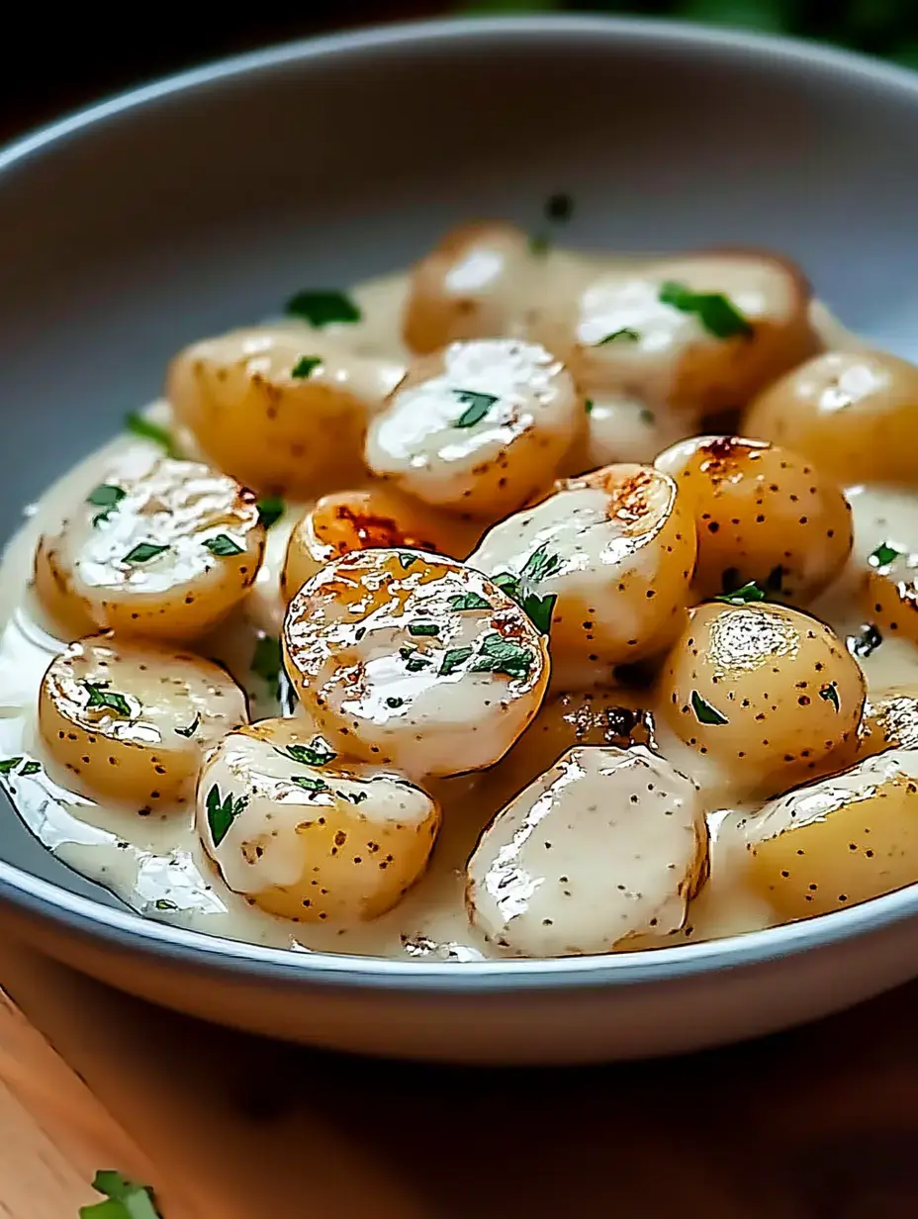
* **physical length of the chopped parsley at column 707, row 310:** 1.6 centimetres
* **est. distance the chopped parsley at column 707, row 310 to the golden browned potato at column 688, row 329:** 0.6 centimetres
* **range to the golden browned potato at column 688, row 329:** 39.5 centimetres
